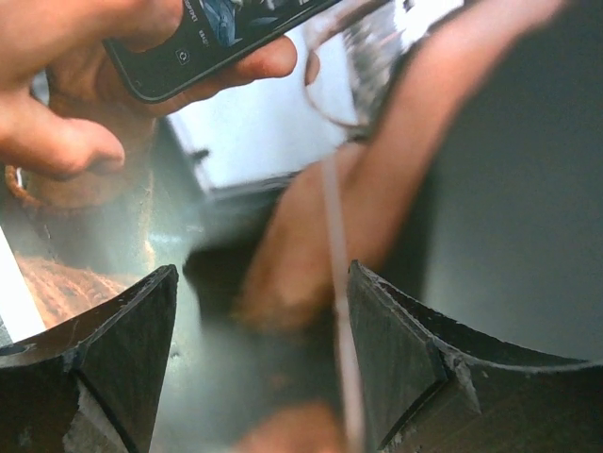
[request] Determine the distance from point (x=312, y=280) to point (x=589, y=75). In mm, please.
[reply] ~116 mm
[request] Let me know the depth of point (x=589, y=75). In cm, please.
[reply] ~14 cm
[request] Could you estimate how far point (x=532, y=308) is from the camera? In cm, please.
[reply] ~15 cm
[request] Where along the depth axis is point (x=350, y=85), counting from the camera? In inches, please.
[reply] ~6 in
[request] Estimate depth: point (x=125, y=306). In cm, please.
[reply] ~10 cm
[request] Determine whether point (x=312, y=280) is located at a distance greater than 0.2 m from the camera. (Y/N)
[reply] N
